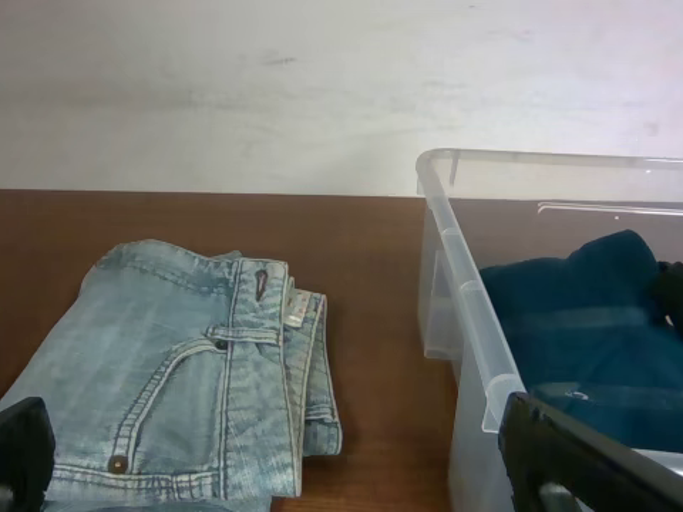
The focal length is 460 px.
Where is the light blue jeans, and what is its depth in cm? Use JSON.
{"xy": [172, 371], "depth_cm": 29.7}
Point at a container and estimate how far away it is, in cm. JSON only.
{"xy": [521, 205], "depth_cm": 36.0}
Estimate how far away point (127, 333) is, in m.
0.32
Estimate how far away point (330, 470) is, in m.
0.27
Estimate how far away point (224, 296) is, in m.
0.35
